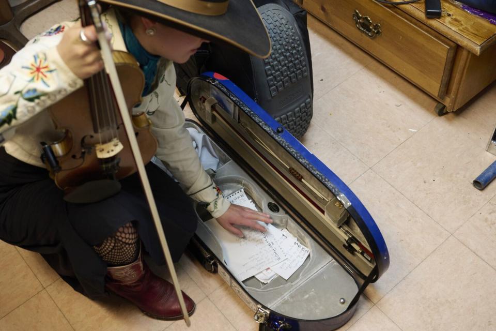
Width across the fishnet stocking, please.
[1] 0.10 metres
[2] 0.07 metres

1

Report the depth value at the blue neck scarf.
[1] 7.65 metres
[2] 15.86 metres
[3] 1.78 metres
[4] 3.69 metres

3

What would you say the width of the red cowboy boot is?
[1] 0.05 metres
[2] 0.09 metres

2

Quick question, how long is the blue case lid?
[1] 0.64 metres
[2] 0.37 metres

1

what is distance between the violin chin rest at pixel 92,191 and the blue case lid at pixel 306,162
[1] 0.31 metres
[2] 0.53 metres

2

